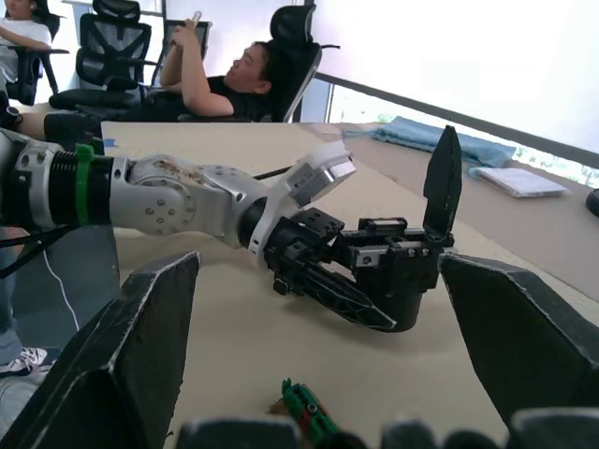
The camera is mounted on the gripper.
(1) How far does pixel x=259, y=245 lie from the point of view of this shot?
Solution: about 0.265 meters
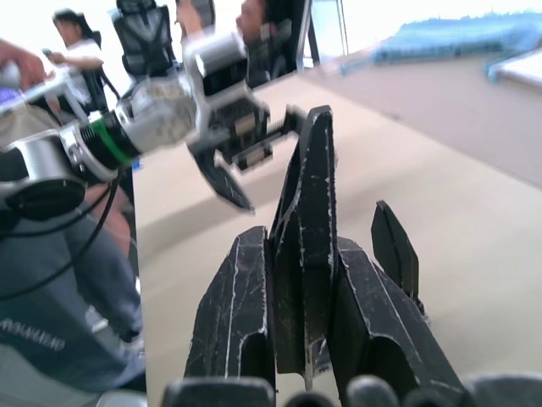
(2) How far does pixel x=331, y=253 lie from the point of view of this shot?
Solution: about 0.067 meters
